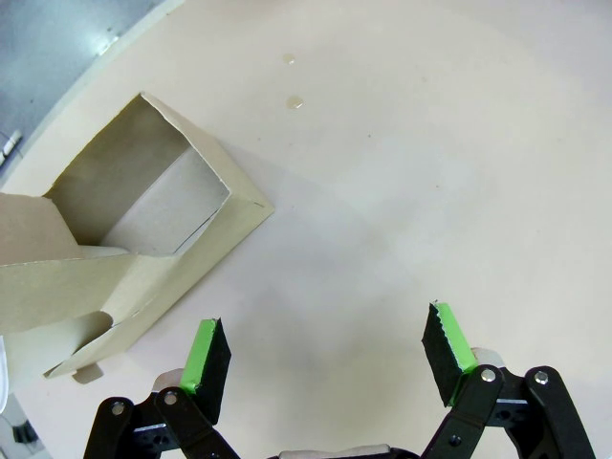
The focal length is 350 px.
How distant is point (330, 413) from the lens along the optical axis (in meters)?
0.232

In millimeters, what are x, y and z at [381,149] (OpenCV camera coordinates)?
(54, -61, 238)

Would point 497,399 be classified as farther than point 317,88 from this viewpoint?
No

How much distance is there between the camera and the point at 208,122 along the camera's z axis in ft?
0.852

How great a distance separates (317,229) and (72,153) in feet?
0.835

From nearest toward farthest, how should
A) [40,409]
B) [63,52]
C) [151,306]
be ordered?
[151,306]
[40,409]
[63,52]

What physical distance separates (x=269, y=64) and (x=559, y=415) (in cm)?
28.3

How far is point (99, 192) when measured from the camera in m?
0.217

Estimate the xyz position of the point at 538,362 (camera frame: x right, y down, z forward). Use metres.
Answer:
(0.178, 0.098, 0.210)

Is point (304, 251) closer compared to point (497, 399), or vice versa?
point (497, 399)

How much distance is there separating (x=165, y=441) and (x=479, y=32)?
1.093ft

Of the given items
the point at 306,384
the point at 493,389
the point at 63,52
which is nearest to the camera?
the point at 493,389

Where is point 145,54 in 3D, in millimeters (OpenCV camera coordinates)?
(-153, -173, 276)

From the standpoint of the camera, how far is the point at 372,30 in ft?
0.803

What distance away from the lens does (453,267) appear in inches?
8.90

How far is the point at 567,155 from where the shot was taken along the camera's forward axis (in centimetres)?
21.5

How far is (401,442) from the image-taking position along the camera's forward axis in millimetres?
222

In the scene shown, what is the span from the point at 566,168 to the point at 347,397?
0.244 m

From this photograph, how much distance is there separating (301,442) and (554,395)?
8.20 inches

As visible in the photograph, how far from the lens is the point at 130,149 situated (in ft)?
0.680

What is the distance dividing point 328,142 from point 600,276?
24.5cm

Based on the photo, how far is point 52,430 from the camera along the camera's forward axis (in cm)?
27.0

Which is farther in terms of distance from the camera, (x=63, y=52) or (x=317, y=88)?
(x=63, y=52)
